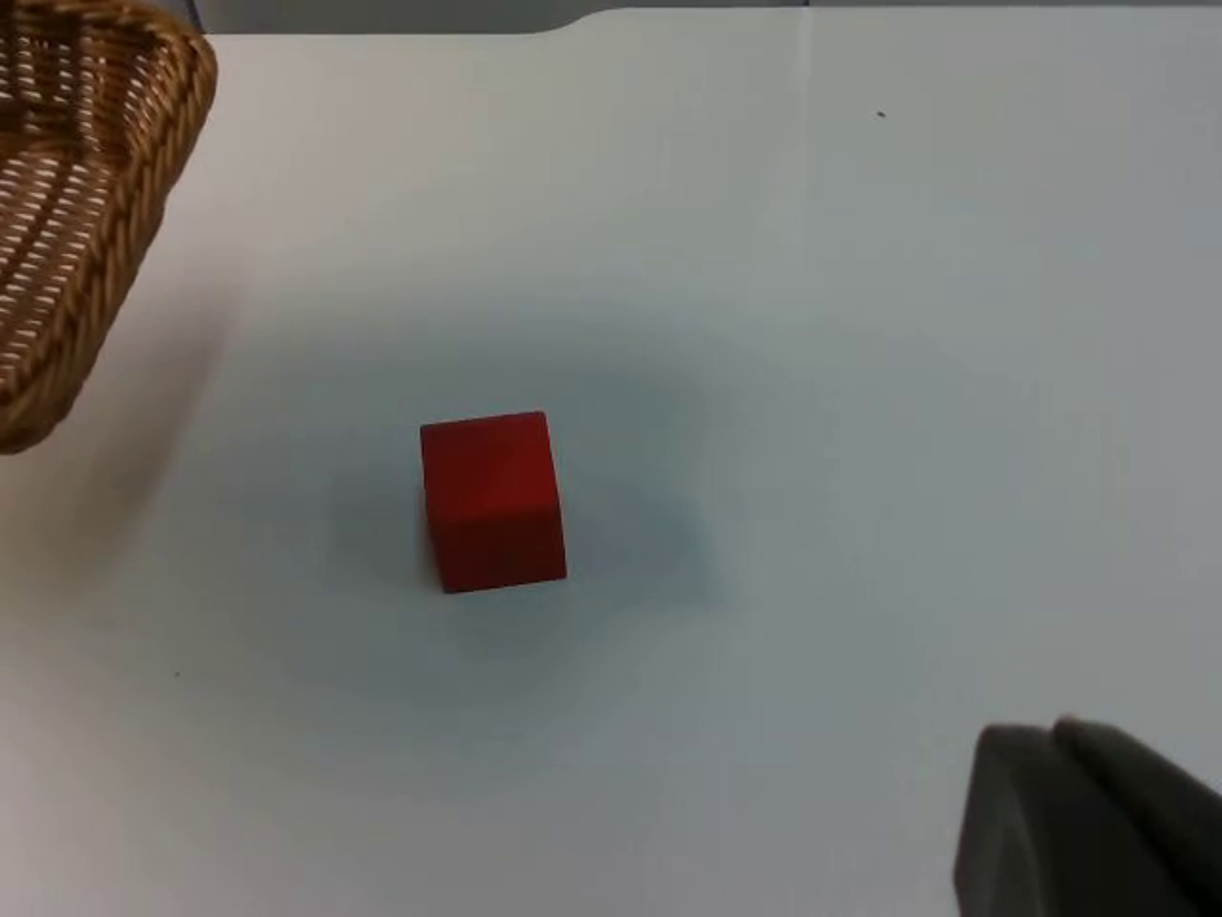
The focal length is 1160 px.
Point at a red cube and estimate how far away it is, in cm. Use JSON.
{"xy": [489, 472], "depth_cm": 43.4}
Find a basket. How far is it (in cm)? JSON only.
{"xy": [107, 85], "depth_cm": 44.2}
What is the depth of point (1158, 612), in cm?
44.4
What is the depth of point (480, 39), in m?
0.713
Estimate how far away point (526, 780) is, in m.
0.408
